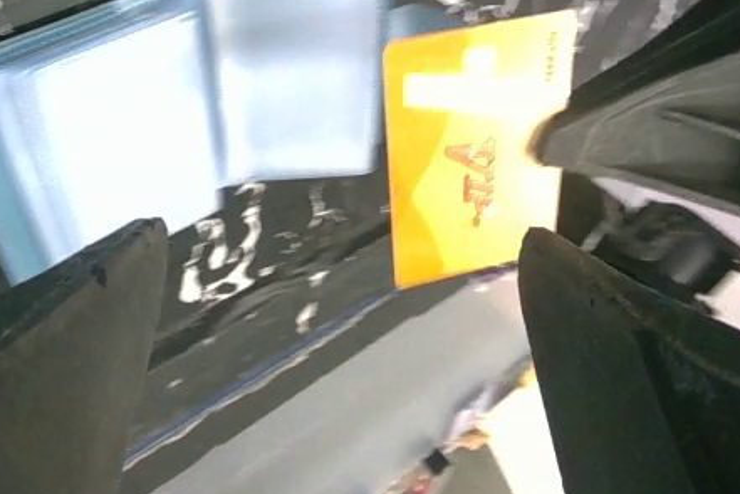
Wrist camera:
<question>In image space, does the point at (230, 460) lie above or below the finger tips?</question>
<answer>Below</answer>
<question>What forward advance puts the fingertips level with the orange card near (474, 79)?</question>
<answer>5.1 cm</answer>
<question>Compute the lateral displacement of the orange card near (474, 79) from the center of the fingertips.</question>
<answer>Right 3.4 cm</answer>
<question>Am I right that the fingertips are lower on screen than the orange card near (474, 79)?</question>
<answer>Yes</answer>
